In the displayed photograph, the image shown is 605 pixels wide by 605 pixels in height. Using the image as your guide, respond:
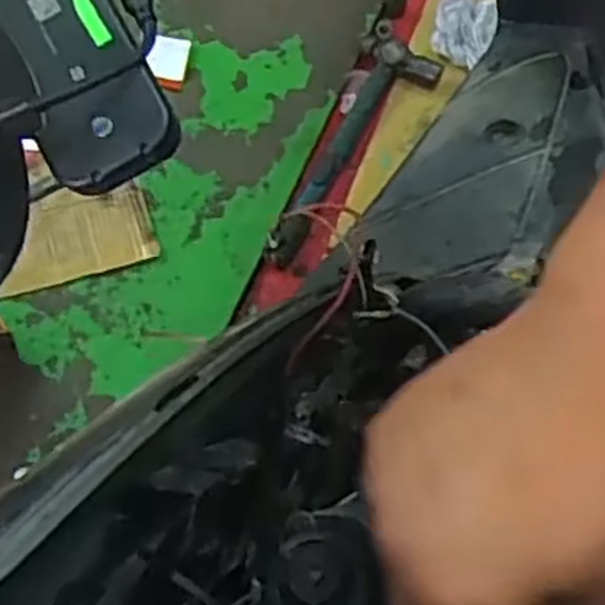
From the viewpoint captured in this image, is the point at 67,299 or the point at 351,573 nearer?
the point at 351,573

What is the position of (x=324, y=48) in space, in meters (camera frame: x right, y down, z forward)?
(0.031, -0.360, 1.314)

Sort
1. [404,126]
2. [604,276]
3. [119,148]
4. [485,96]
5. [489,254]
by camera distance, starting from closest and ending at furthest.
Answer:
[604,276], [119,148], [489,254], [485,96], [404,126]

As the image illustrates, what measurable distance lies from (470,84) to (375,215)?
6.80 inches

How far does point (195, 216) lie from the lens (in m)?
1.117

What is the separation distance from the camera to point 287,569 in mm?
345

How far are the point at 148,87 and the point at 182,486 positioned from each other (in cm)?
14.6

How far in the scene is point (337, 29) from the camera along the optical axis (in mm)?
1315

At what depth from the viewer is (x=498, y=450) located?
0.894 feet

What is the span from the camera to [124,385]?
104.7cm

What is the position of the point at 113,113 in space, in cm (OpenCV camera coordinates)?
(-6.8, -6.8, 33.4)

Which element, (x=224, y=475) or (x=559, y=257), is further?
(x=224, y=475)

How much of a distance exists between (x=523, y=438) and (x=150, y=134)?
165mm

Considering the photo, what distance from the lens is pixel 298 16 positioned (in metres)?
1.301

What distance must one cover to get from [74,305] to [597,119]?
0.603m

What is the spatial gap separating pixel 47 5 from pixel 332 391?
21.6cm

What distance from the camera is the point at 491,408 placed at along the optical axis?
28.2 cm

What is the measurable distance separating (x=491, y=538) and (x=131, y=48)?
0.206m

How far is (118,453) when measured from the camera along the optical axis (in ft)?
0.947

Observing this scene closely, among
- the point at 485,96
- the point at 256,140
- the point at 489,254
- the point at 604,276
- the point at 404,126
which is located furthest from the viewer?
the point at 256,140

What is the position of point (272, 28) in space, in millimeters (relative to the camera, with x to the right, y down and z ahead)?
(-43, -387, 1306)

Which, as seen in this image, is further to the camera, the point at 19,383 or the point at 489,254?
the point at 19,383

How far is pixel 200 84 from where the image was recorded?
1209 mm
